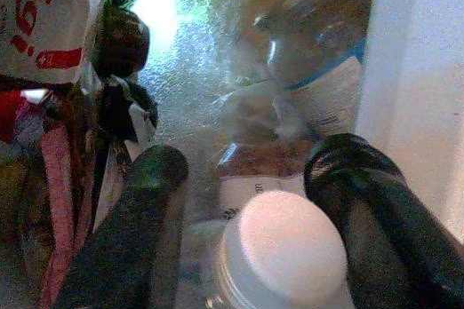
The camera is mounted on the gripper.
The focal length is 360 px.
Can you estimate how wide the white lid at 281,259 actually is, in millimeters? I'd estimate 28 mm.
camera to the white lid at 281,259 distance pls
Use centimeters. Roughly 7.4 cm.
